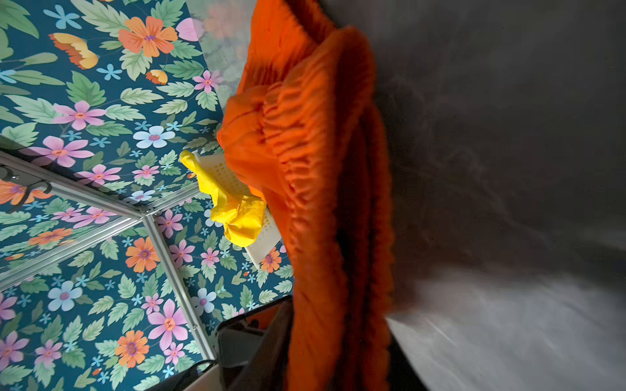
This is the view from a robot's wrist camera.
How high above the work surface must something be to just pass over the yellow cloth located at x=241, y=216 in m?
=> 0.114
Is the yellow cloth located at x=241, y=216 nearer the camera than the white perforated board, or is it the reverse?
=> yellow cloth
